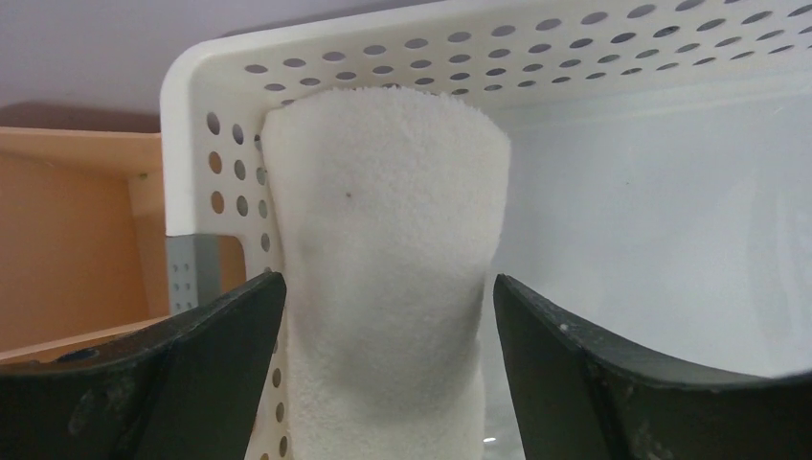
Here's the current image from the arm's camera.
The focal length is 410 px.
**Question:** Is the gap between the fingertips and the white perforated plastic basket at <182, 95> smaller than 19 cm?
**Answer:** Yes.

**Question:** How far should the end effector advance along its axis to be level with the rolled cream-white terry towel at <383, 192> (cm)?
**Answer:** About 1.9 cm.

